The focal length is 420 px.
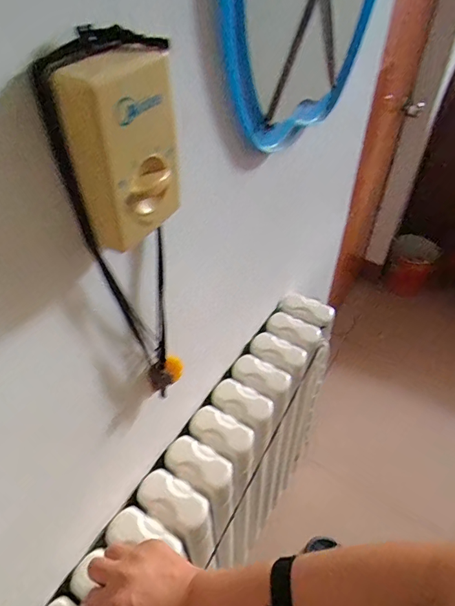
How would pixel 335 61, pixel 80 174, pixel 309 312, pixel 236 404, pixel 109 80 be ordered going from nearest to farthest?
pixel 109 80
pixel 80 174
pixel 335 61
pixel 236 404
pixel 309 312

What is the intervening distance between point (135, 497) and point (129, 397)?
0.631 feet

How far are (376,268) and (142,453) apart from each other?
1.61 m

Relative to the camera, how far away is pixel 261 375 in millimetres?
679

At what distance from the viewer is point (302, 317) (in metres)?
0.78

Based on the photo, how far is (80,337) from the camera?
0.36m

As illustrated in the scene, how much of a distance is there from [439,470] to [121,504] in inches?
58.80

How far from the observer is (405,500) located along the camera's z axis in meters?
1.67

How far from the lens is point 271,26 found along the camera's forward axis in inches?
17.49

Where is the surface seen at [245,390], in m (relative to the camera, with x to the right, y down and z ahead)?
(0.029, 0.137, 0.664)

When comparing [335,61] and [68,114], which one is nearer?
[68,114]

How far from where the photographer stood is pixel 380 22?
0.71 meters

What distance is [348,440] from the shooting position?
1680 millimetres

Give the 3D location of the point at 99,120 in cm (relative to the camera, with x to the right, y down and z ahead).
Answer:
(-7.1, -10.1, 23.6)

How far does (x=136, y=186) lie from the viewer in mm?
282

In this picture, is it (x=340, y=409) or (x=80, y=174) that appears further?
(x=340, y=409)

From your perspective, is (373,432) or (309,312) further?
(373,432)

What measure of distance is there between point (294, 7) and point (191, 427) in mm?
541

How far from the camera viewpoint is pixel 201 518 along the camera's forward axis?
54.7 centimetres

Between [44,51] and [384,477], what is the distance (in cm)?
180.4

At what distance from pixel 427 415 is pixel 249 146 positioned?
1.56 m

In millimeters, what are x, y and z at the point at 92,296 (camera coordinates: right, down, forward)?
(-110, -5, 345)

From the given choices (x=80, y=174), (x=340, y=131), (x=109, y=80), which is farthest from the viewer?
(x=340, y=131)
